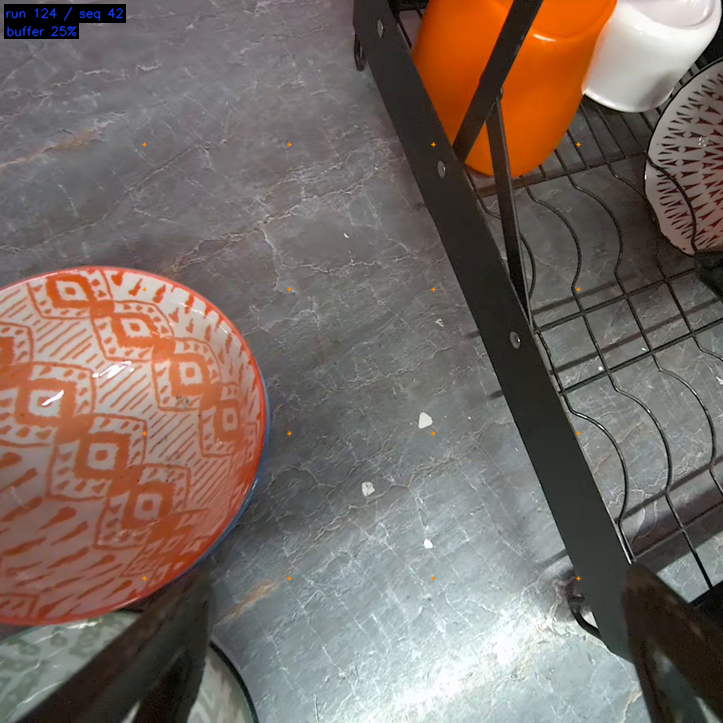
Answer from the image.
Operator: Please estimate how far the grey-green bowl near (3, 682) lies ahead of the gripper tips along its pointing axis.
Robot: 1.5 cm
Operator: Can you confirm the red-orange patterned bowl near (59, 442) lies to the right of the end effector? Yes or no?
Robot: No
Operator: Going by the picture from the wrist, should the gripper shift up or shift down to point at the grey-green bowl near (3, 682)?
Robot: Down
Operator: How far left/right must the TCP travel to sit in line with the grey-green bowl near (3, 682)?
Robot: Left 13.4 cm
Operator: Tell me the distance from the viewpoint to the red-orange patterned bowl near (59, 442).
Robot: 17.8 cm
